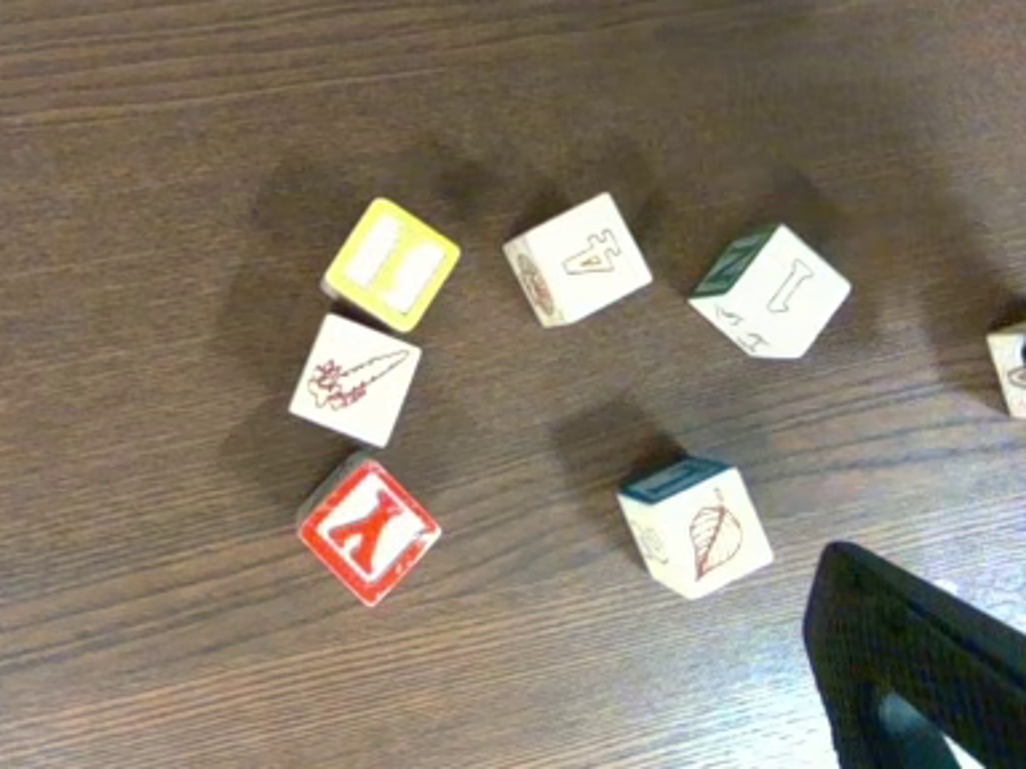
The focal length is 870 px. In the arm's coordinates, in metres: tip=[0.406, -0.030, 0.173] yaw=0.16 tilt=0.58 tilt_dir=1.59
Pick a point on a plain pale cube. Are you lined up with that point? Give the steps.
Plain pale cube: pixel (770, 292)
Spot straight below the gripper: (337, 473)
Gap right in the image ≈ 0.132 m
Gap up in the image ≈ 0.054 m
Image right, in the arm's axes = (cos(yaw), sin(yaw)) = (cos(0.16), sin(0.16)) = (0.987, 0.159)
Image up, in the arm's axes = (-sin(yaw), cos(yaw)) = (-0.159, 0.987)
Move = gap right * image right + gap up * image up = 0.132 * (0.987, 0.159) + 0.054 * (-0.159, 0.987) = (0.122, 0.074) m
New position = tip + move = (0.406, -0.030) + (0.122, 0.074) = (0.528, 0.044) m
Length of the move = sqrt(0.122^2 + 0.074^2) = 0.143 m
Lined up (within 0.02 m)? 0.143 >= 0.02, so no
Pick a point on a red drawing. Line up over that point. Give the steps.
Red drawing: pixel (329, 383)
Spot straight below the gripper: (337, 473)
Gap right in the image ≈ -0.002 m
Gap up in the image ≈ 0.026 m
Image right, in the arm's axes = (cos(yaw), sin(yaw)) = (cos(0.16), sin(0.16)) = (0.987, 0.159)
Image up, in the arm's axes = (-sin(yaw), cos(yaw)) = (-0.159, 0.987)
Move = gap right * image right + gap up * image up = -0.002 * (0.987, 0.159) + 0.026 * (-0.159, 0.987) = (-0.006, 0.025) m
New position = tip + move = (0.406, -0.030) + (-0.006, 0.025) = (0.400, -0.005) m
Length of the move = sqrt((-0.006)^2 + 0.025^2) = 0.026 m
Already lined up (within 0.02 m)? 0.026 >= 0.02, so no
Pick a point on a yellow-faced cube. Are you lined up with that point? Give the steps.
Yellow-faced cube: pixel (396, 260)
Spot straight below the gripper: (337, 473)
Gap right in the image ≈ 0.017 m
Gap up in the image ≈ 0.061 m
Image right, in the arm's axes = (cos(yaw), sin(yaw)) = (cos(0.16), sin(0.16)) = (0.987, 0.159)
Image up, in the arm's axes = (-sin(yaw), cos(yaw)) = (-0.159, 0.987)
Move = gap right * image right + gap up * image up = 0.017 * (0.987, 0.159) + 0.061 * (-0.159, 0.987) = (0.007, 0.063) m
New position = tip + move = (0.406, -0.030) + (0.007, 0.063) = (0.413, 0.033) m
Length of the move = sqrt(0.007^2 + 0.063^2) = 0.063 m
Lined up (within 0.02 m)? 0.063 >= 0.02, so no
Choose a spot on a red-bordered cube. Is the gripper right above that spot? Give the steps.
Red-bordered cube: pixel (367, 527)
Spot straight below the gripper: (337, 473)
Gap right in the image ≈ 0.009 m
Gap up in the image ≈ -0.015 m
Image right, in the arm's axes = (cos(yaw), sin(yaw)) = (cos(0.16), sin(0.16)) = (0.987, 0.159)
Image up, in the arm's axes = (-sin(yaw), cos(yaw)) = (-0.159, 0.987)
Move = gap right * image right + gap up * image up = 0.009 * (0.987, 0.159) + (-0.015) * (-0.159, 0.987) = (0.011, -0.013) m
New position = tip + move = (0.406, -0.030) + (0.011, -0.013) = (0.417, -0.043) m
Length of the move = sqrt(0.011^2 + (-0.013)^2) = 0.017 m
Lined up (within 0.02 m)? 0.017 < 0.02, so yes
